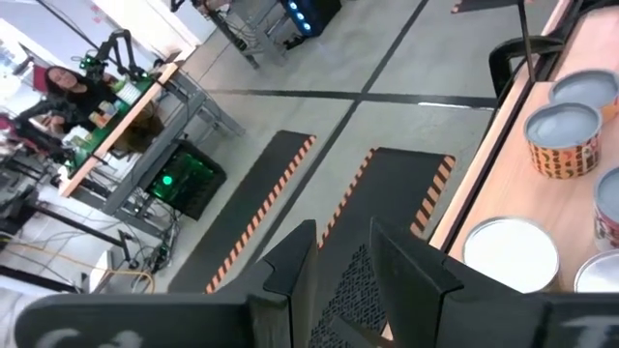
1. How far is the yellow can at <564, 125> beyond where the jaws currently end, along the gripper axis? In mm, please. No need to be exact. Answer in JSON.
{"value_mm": 231}
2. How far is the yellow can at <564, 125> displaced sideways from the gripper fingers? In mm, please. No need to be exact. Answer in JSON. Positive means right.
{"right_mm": 255}
